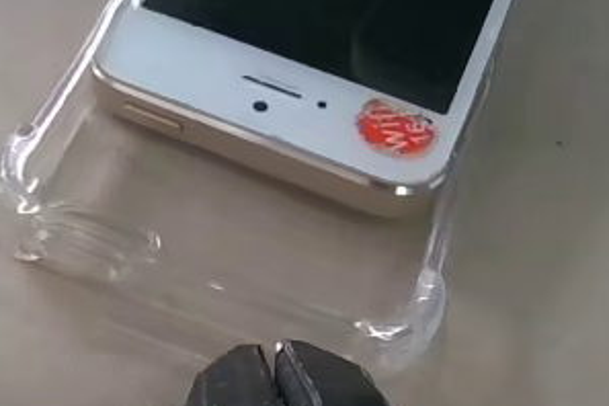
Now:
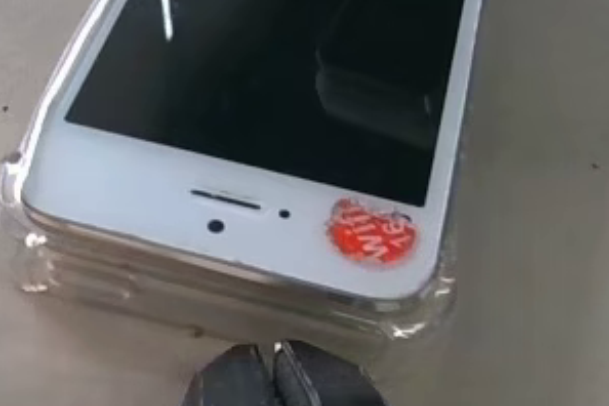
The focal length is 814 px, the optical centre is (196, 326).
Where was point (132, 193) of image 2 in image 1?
moved
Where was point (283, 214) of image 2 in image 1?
moved
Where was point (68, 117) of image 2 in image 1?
moved
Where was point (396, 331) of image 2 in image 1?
moved
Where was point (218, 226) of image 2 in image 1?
moved
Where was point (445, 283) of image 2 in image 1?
moved
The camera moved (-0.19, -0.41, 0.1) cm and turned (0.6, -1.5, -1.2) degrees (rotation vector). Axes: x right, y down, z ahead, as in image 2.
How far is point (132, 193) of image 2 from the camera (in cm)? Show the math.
Match in image 1: it moved, so can't triangulate
Estimated depth ~ 10.2 cm
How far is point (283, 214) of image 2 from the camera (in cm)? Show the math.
Match in image 1: it moved, so can't triangulate
Estimated depth ~ 10.3 cm
